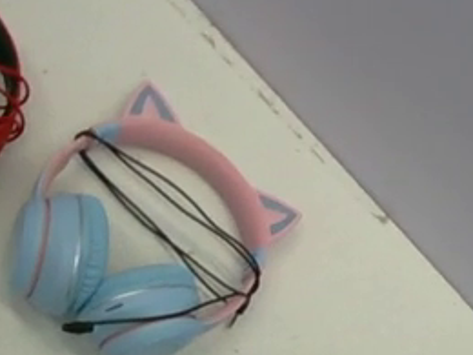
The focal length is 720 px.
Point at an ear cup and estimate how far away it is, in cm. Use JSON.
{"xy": [62, 230], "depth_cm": 45.9}
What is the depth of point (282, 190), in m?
0.65
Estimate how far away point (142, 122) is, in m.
0.56
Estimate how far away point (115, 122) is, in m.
0.55
